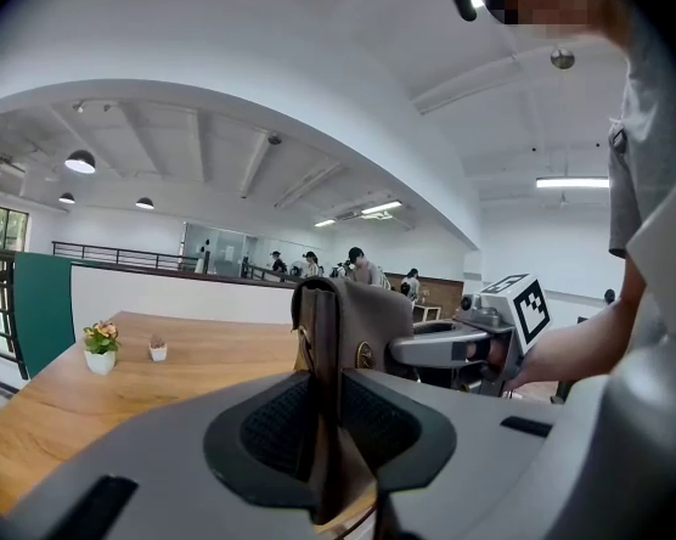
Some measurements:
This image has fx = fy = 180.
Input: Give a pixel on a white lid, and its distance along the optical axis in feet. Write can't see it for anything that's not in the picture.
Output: can't see it
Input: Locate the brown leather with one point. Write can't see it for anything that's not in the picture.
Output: (326, 378)
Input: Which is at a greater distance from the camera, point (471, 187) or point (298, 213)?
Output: point (298, 213)
